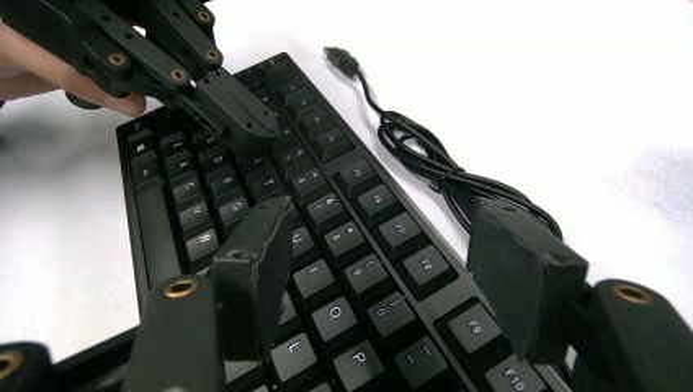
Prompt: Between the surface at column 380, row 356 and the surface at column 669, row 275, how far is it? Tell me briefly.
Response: It comes to 12.4 cm.

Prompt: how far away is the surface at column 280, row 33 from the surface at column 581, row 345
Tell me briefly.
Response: I get 32.1 cm.

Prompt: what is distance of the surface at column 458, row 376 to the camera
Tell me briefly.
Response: Approximately 11.7 cm.

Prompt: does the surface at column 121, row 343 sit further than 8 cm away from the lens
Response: Yep.

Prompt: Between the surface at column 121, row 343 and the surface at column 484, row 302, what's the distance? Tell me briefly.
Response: Approximately 14.5 cm.

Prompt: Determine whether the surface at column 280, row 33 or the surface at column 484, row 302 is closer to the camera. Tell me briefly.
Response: Going with the surface at column 484, row 302.

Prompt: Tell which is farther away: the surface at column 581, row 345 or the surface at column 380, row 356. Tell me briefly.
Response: The surface at column 380, row 356 is deeper.

